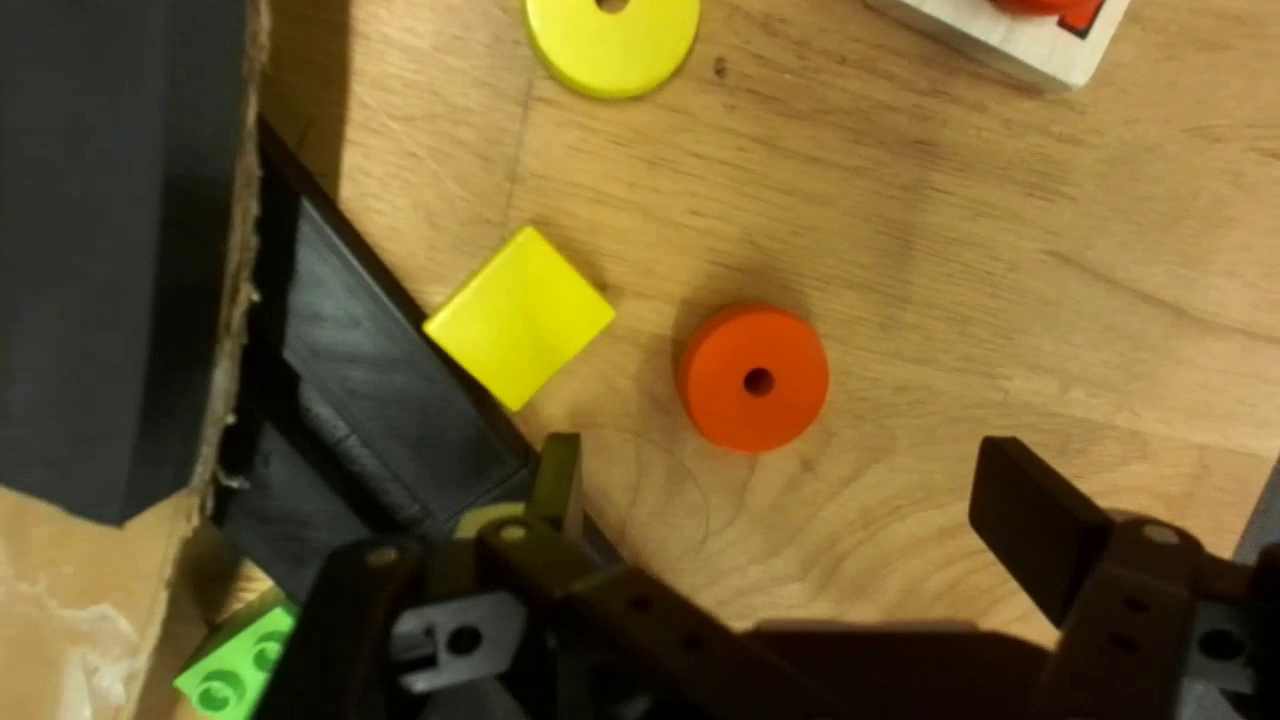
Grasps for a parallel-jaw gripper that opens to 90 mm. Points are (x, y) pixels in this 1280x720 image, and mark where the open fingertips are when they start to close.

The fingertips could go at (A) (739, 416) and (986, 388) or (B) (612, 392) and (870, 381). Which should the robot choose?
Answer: B

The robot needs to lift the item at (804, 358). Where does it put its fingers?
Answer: [[656, 443], [837, 293]]

